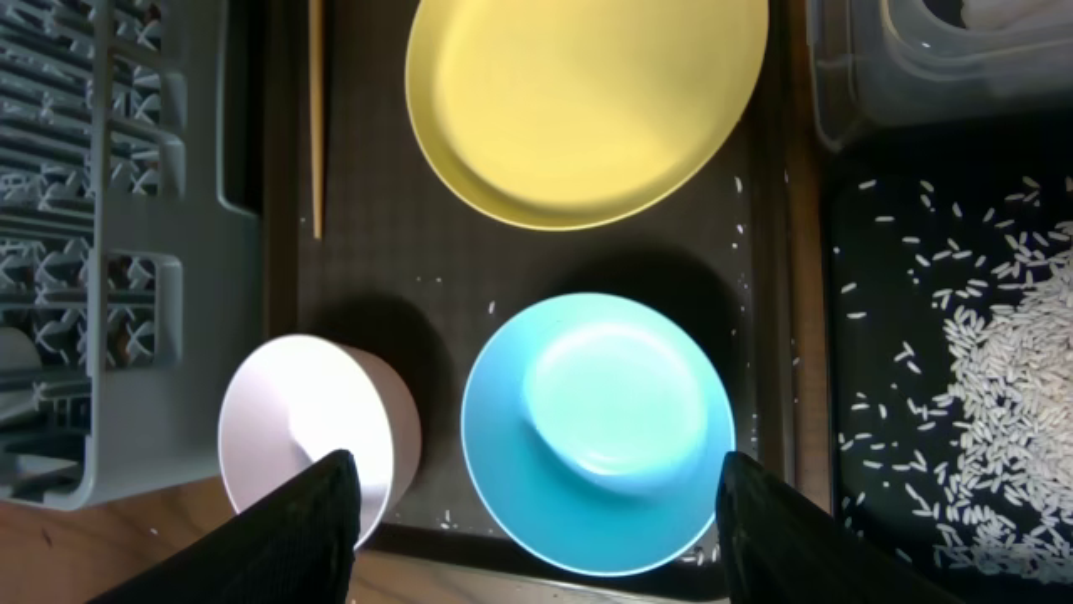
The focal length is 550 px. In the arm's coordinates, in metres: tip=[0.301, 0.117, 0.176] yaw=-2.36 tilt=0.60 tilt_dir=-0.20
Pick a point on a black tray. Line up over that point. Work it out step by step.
Black tray: pixel (408, 270)
Where the gripper would land: (666, 392)
Gap right in the image: about -0.149 m
Gap up in the image: about 0.064 m
Image right, in the arm's axes = (cos(yaw), sin(yaw)) = (cos(-2.36), sin(-2.36)) = (-0.710, -0.704)
Image up, in the arm's axes = (-sin(yaw), cos(yaw)) = (0.704, -0.710)
Move = gap right * image right + gap up * image up = -0.149 * (-0.710, -0.704) + 0.064 * (0.704, -0.710) = (0.151, 0.059) m
Target = tip + move = (0.301, 0.117) + (0.151, 0.059) = (0.452, 0.176) m
Length of the move = sqrt(0.151^2 + 0.059^2) = 0.162 m
Lined up before the move (within 0.02 m)? 0.162 >= 0.02, so no
